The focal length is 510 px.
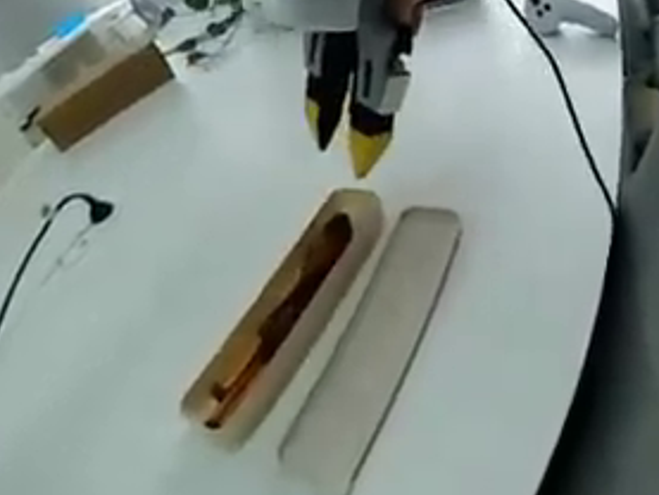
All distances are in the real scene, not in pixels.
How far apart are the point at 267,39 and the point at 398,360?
2.540ft

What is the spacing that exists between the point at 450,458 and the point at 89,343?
0.37 metres

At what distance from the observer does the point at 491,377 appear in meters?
0.30

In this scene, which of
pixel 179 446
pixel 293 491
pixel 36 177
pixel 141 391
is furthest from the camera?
pixel 36 177

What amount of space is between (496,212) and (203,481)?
303 mm

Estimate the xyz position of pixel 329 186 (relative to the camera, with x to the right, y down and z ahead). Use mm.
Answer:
(1, -60, 498)

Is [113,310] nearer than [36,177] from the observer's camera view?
Yes

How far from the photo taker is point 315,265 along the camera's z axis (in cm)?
40.6

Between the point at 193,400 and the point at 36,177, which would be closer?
the point at 193,400

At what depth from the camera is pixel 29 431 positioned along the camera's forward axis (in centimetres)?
39.4

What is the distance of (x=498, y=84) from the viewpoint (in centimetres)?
53.1

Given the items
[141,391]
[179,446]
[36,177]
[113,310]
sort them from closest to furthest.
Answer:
[179,446] → [141,391] → [113,310] → [36,177]

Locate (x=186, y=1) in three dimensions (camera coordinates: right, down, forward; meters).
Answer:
(-0.250, -0.495, 0.884)

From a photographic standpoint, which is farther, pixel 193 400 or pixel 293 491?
pixel 193 400

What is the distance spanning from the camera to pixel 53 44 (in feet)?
8.90

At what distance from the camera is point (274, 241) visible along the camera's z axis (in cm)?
46.7

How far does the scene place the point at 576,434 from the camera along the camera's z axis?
0.26m

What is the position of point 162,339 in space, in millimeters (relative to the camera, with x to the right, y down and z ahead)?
(-148, 81, 425)

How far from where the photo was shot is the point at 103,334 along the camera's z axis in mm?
460

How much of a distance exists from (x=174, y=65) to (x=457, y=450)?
3.195 feet

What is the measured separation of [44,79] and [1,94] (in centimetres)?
56.1

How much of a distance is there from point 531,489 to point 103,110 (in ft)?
3.26

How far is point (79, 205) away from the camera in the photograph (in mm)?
707
